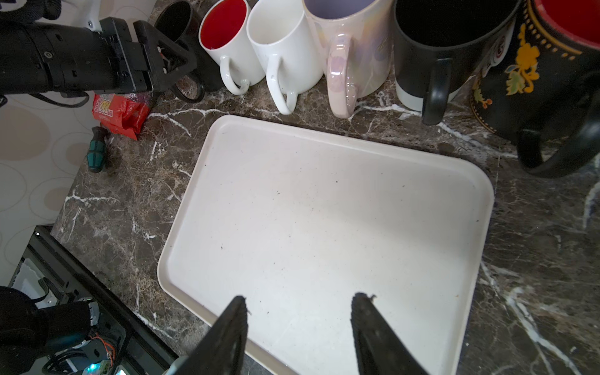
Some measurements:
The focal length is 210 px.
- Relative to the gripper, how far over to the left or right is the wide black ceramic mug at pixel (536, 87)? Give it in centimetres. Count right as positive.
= 18.0
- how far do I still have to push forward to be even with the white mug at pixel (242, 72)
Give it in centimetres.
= 29.5
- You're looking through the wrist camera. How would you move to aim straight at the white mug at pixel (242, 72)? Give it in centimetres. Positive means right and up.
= (-8.2, 8.8)
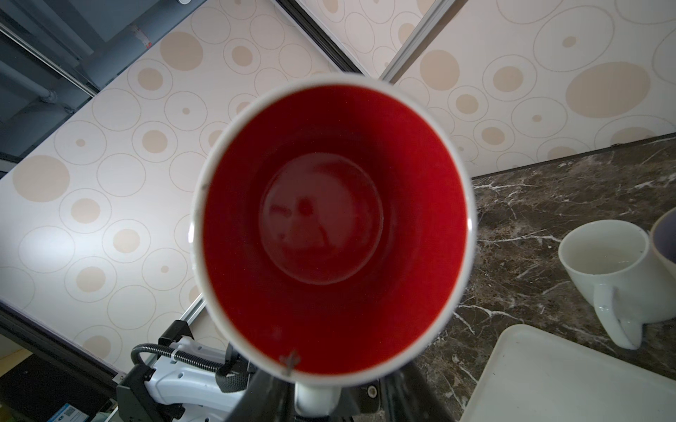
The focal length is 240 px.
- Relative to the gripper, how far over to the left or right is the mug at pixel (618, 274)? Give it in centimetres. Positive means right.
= 31.2
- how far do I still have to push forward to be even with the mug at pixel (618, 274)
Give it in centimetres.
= 13.7
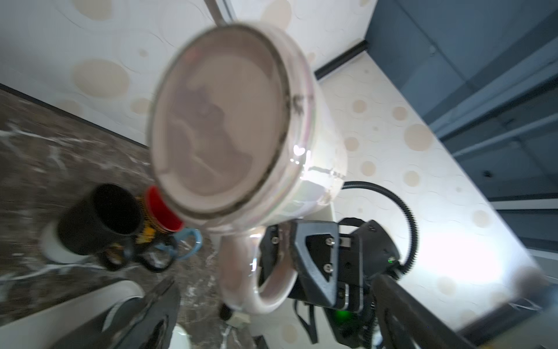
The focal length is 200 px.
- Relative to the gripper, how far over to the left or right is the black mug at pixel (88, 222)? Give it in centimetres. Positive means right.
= -26.6
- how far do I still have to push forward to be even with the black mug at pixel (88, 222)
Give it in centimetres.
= 16.2
